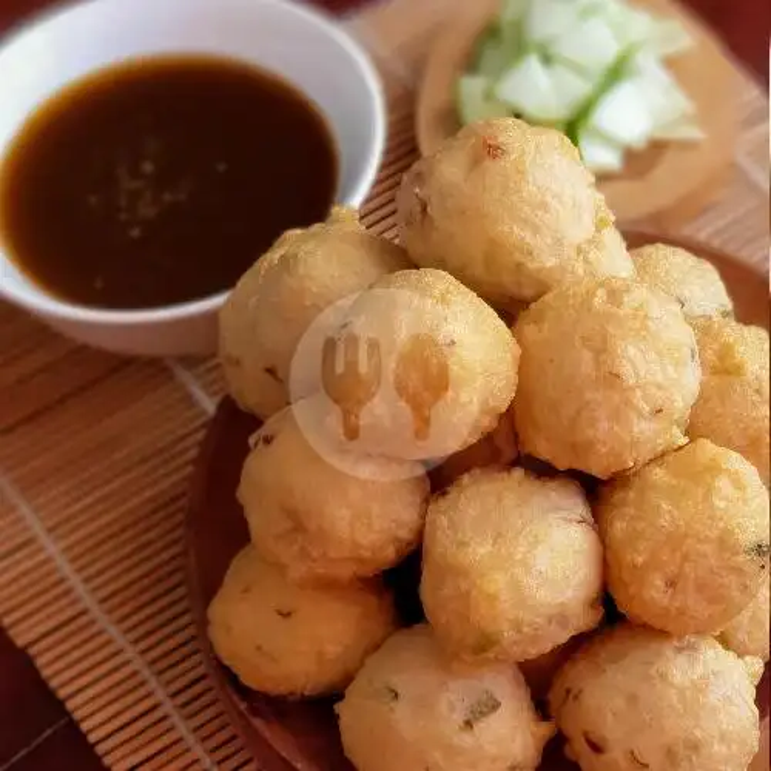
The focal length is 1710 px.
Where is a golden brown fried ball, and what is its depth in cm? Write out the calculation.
Pixel: (509, 212)
Edges: (401, 184), (623, 245)
Apparent size = √((623 − 401)² + (245 − 184)²) = 230 px
Real size ≈ 4.7 cm
Depth = focal length × real size ÷ apparent size = 1710 × 4.7 ÷ 230 = 34.9 cm
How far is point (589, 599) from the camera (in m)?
0.340
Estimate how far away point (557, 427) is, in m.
0.338
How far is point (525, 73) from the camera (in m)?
0.517
